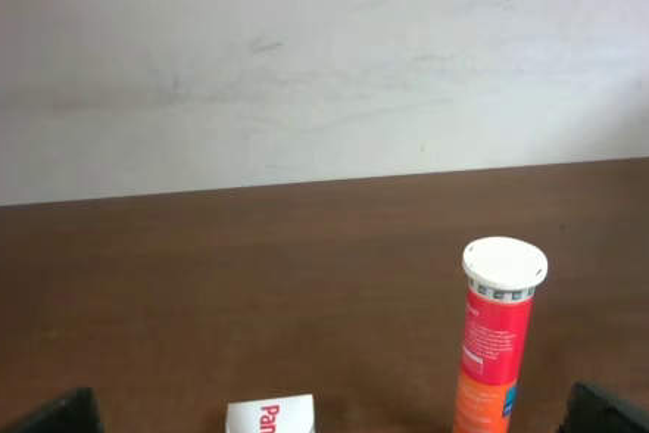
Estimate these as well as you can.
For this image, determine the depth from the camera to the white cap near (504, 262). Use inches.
8 in
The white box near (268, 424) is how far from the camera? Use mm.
262 mm
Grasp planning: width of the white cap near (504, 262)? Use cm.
3 cm
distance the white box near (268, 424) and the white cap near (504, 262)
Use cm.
15 cm
